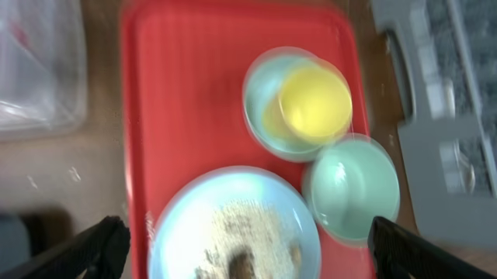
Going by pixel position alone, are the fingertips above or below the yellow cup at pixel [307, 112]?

below

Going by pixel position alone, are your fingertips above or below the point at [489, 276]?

above

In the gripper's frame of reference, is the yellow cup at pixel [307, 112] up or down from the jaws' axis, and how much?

down: 2.1 cm

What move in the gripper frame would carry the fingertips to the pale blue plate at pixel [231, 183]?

left: 1.9 cm, down: 9.4 cm and forward: 15.9 cm

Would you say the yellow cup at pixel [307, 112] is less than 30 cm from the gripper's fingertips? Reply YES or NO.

YES

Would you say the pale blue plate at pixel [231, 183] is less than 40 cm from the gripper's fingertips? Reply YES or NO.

YES

